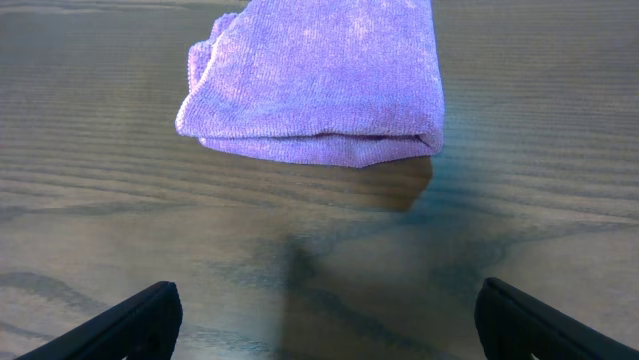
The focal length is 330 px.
distance from camera to the spot at x=280, y=95 (m)? 0.185
what is distance of the spot at x=441, y=236 to the camera
Give it in m. 0.175
Estimate depth: the spot at x=517, y=89. Give it in m. 0.210
